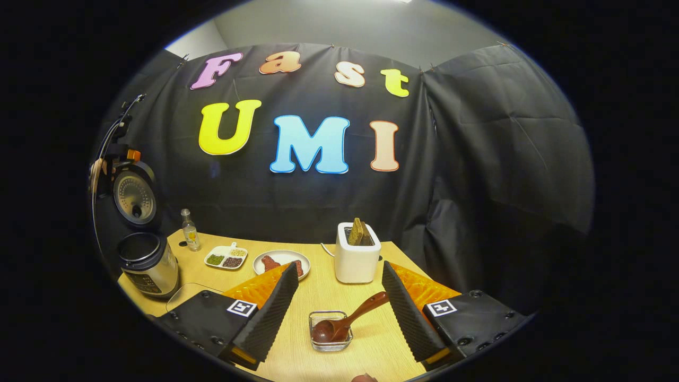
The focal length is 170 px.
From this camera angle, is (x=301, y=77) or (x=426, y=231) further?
(x=426, y=231)

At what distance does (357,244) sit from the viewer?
1.508 feet

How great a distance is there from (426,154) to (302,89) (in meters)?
0.774

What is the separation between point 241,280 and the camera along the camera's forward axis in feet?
1.320

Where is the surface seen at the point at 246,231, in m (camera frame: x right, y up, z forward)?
(-0.466, -0.204, 0.726)

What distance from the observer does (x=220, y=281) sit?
0.361m

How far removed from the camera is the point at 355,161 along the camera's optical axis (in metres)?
0.794

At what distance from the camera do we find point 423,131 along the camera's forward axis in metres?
0.848

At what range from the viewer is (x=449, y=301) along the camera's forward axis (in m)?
0.060

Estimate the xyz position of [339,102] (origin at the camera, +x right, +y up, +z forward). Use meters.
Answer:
(-0.011, 0.524, 0.739)

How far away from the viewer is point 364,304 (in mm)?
216

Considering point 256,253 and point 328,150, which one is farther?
point 328,150

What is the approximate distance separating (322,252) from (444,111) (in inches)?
43.20

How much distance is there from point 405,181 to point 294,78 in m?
0.855

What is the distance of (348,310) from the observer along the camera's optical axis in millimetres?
343

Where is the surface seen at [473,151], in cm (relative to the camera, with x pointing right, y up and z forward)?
(65.3, 23.9, 62.3)

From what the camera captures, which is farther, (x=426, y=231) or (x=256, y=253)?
(x=426, y=231)

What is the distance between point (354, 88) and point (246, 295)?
38.90 inches

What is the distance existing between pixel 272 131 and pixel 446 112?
0.965 meters

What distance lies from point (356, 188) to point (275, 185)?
383 millimetres

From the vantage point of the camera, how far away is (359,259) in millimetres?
442
